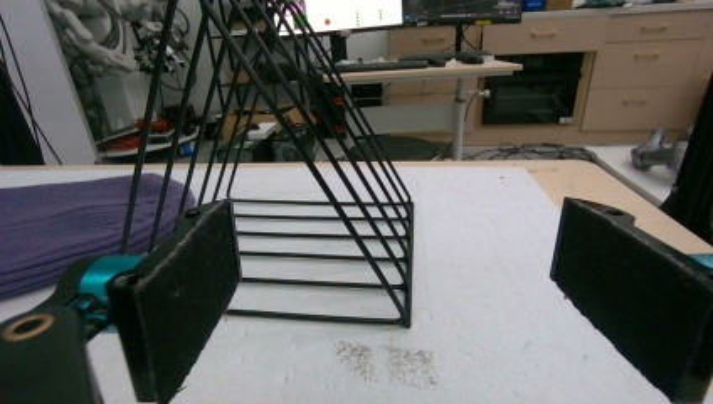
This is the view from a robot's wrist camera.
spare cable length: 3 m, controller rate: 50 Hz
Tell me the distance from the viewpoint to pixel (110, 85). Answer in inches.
100.6 inches.
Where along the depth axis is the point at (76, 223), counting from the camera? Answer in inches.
12.1 inches.
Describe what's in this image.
A gripper's two black jaws are open over a white-topped table with a black wire rack and a folded purple knit cloth, with desks, monitors and drawers in the background.
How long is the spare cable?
The spare cable is 3 m long.
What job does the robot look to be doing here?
Probably handling the wire rack or cloth
